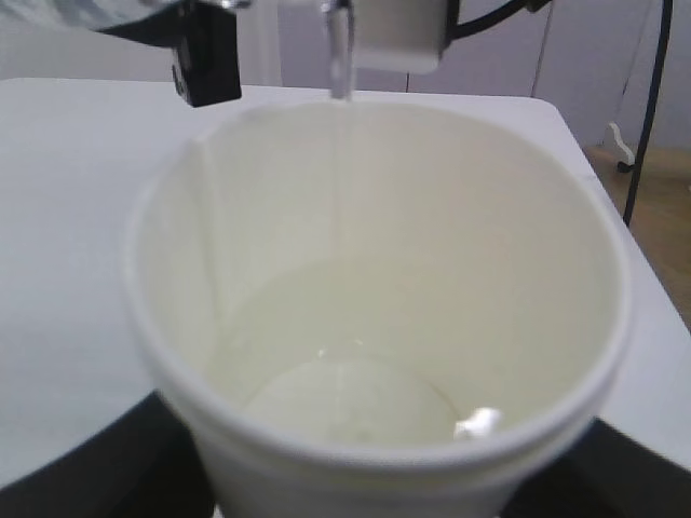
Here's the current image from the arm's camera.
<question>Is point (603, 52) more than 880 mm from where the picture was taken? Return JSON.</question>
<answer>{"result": true}</answer>
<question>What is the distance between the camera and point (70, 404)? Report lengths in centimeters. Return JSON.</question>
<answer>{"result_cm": 26.9}</answer>
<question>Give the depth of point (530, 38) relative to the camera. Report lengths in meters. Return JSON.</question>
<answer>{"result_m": 1.769}</answer>
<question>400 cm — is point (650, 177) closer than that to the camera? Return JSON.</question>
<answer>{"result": true}</answer>
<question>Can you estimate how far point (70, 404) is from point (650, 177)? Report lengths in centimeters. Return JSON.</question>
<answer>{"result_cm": 206.3}</answer>
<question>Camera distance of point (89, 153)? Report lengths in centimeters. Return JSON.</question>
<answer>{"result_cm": 50.2}</answer>
